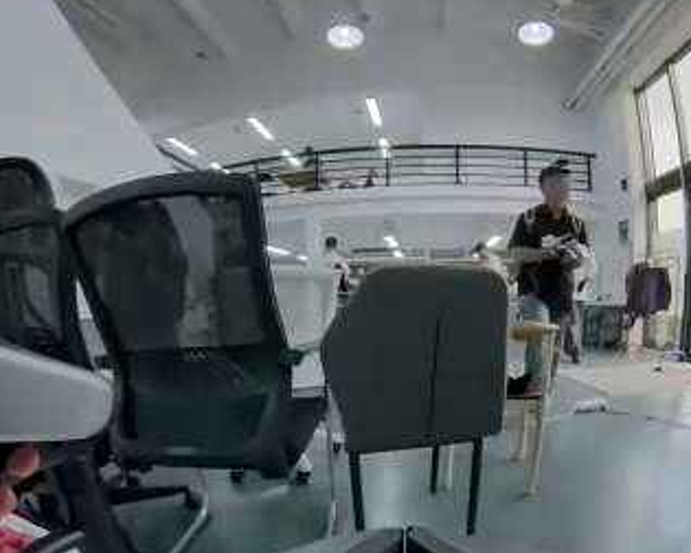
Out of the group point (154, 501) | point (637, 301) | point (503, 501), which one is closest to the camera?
point (503, 501)

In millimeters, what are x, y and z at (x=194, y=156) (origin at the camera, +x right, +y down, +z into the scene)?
(-2522, -2036, 5587)

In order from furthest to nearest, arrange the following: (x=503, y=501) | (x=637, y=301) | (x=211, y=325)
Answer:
(x=637, y=301), (x=503, y=501), (x=211, y=325)

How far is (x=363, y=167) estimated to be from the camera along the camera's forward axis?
521.2 cm

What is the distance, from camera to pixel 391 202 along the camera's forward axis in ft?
16.444

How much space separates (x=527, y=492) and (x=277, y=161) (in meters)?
5.461

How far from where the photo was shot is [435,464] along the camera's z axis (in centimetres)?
103.3

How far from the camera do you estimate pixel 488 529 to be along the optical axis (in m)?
0.769

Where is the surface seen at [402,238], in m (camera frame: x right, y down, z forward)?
(0.874, -0.616, 5.249)

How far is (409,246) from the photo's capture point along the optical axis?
5.199m

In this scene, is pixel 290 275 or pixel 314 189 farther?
pixel 314 189

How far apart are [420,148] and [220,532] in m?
5.074

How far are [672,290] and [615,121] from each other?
261.3cm

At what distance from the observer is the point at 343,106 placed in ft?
16.594

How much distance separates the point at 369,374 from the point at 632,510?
3.598ft

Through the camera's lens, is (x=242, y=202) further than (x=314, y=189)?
No

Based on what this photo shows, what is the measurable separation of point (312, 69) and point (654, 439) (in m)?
5.795

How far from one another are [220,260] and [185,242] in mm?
73

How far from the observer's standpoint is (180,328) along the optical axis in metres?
0.685

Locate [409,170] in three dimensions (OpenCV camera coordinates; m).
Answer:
(0.908, -1.622, 5.017)

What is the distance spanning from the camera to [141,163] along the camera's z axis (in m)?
3.014

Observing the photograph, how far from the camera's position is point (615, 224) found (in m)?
3.803

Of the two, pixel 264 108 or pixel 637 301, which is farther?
pixel 264 108
